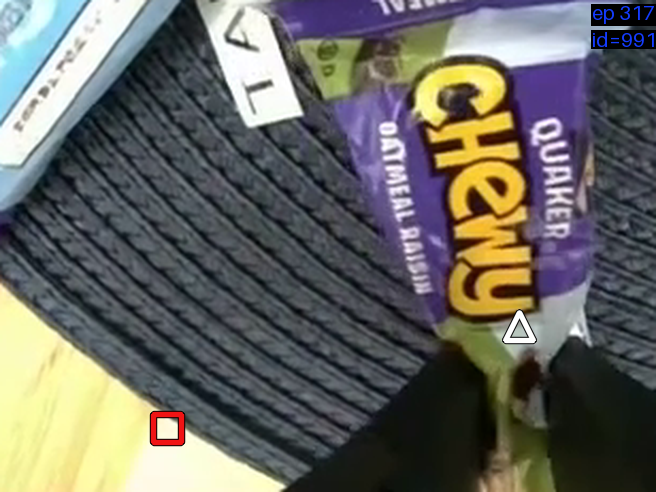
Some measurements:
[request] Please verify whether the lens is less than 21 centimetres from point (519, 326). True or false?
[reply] true
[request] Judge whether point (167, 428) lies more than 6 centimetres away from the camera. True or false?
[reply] true
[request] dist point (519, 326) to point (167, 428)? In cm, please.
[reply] 7.9 centimetres
